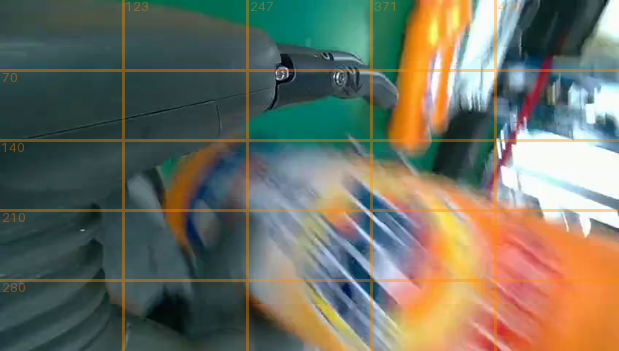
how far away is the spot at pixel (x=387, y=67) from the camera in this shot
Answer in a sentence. In this image, the depth of the spot at pixel (x=387, y=67) is roughly 542 mm.
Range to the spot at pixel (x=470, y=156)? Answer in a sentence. Along the camera's viewing axis, the spot at pixel (x=470, y=156) is 1000 mm out.
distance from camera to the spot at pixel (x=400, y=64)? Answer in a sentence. The image puts the spot at pixel (x=400, y=64) at a depth of 563 mm.
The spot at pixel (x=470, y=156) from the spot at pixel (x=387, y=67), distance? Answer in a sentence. The direct distance between the spot at pixel (x=470, y=156) and the spot at pixel (x=387, y=67) works out to 606 mm.
